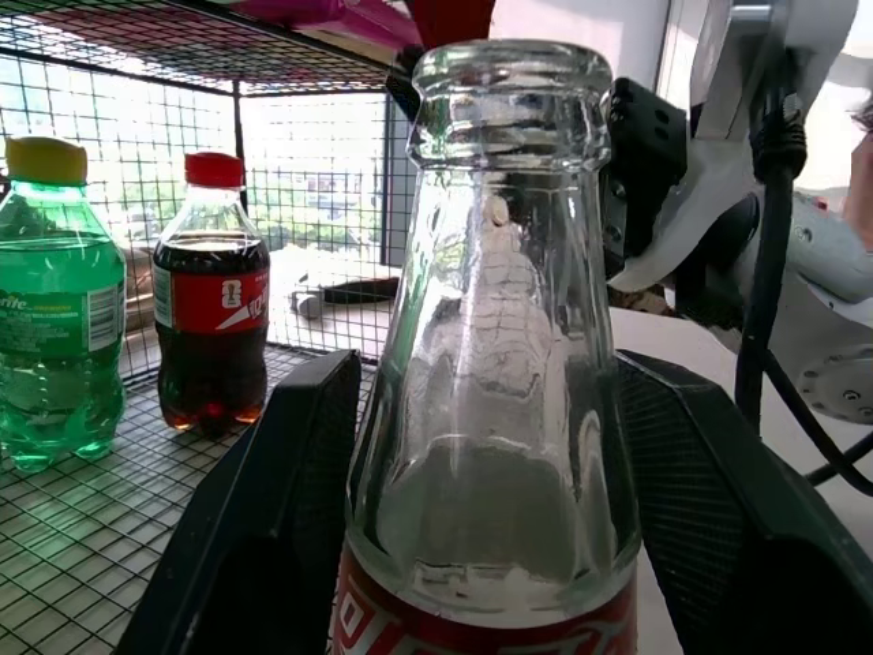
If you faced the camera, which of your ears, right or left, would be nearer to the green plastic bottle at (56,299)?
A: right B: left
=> A: right
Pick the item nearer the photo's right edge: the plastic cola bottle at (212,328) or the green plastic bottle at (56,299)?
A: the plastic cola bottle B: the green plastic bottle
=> A: the plastic cola bottle
